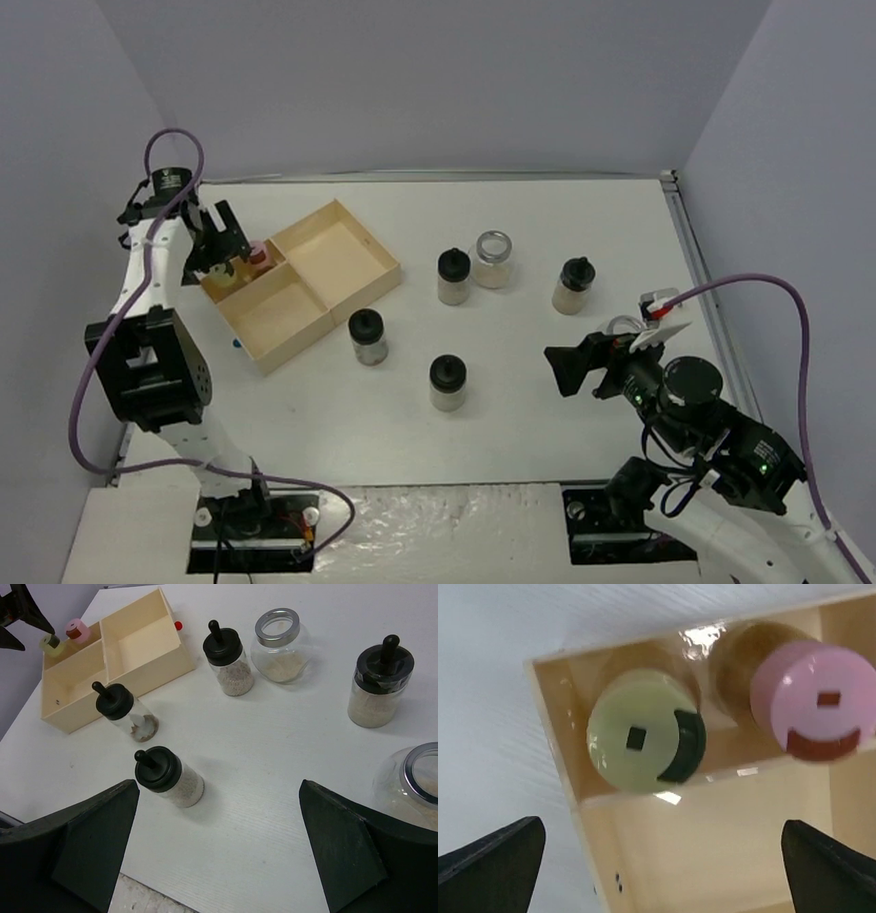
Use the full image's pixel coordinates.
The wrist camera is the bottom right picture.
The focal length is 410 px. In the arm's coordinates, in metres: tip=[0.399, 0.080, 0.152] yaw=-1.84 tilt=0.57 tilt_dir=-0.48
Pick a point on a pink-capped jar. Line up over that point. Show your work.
Pink-capped jar: pixel (817, 697)
Going straight down, the gripper lands at: (643, 742)
Gap right in the image ≈ 0.062 m
Gap up in the image ≈ 0.044 m
Image right, in the arm's axes = (cos(yaw), sin(yaw)) = (cos(-1.84), sin(-1.84)) = (-0.266, -0.964)
Image up, in the arm's axes = (-sin(yaw), cos(yaw)) = (0.964, -0.266)
Move = gap right * image right + gap up * image up = 0.062 * (-0.266, -0.964) + 0.044 * (0.964, -0.266) = (0.026, -0.071) m
Target = tip + move = (0.399, 0.080) + (0.026, -0.071) = (0.425, 0.009) m
Distance to move = sqrt(0.026^2 + (-0.071)^2) = 0.076 m
Lined up before the move (within 0.02 m)? 0.076 >= 0.02, so no
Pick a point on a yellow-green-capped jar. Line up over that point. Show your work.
Yellow-green-capped jar: pixel (640, 736)
Going straight down, the gripper lands at: (643, 742)
Gap right in the image ≈ -0.007 m
Gap up in the image ≈ 0.029 m
Image right, in the arm's axes = (cos(yaw), sin(yaw)) = (cos(-1.84), sin(-1.84)) = (-0.266, -0.964)
Image up, in the arm's axes = (-sin(yaw), cos(yaw)) = (0.964, -0.266)
Move = gap right * image right + gap up * image up = -0.007 * (-0.266, -0.964) + 0.029 * (0.964, -0.266) = (0.030, -0.001) m
Target = tip + move = (0.399, 0.080) + (0.030, -0.001) = (0.429, 0.079) m
Distance to move = sqrt(0.030^2 + (-0.001)^2) = 0.030 m
Lined up before the move (within 0.02 m)? 0.030 >= 0.02, so no
